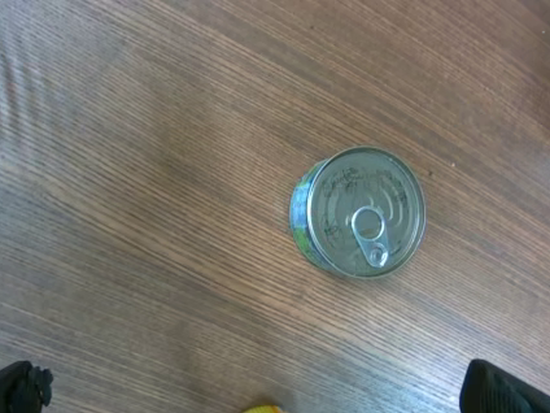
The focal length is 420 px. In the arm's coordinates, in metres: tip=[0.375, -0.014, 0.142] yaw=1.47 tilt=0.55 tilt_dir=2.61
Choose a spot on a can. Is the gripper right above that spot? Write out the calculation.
Can: at (357, 208)
Where the gripper would land: (184, 302)
Gap right in the image ≈ 0.095 m
Gap up in the image ≈ 0.056 m
Image right, in the arm's axes = (cos(yaw), sin(yaw)) = (cos(1.47), sin(1.47)) = (0.101, 0.995)
Image up, in the arm's axes = (-sin(yaw), cos(yaw)) = (-0.995, 0.101)
Move = gap right × image right + gap up × image up = 0.095 × (0.101, 0.995) + 0.056 × (-0.995, 0.101) = (-0.046, 0.100) m
New position = tip + move = (0.375, -0.014) + (-0.046, 0.100) = (0.329, 0.086) m
Distance to move = √((-0.046)² + 0.100²) = 0.110 m
Lined up (within 0.02 m)? 0.110 ≥ 0.02, so no
